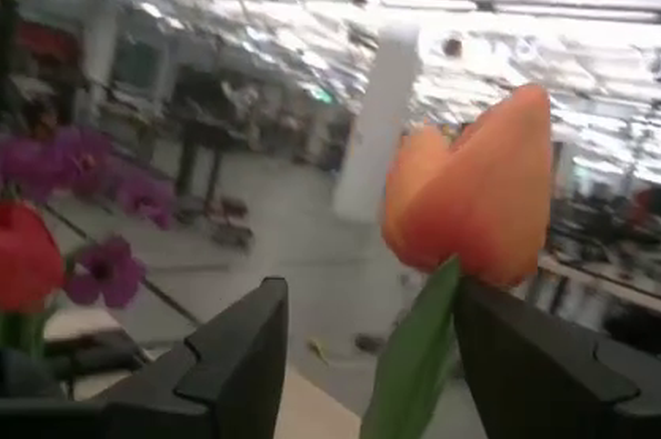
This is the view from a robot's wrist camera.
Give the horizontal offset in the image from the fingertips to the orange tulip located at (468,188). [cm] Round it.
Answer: right 2
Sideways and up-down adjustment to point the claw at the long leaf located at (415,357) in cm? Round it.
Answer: right 1, then down 1
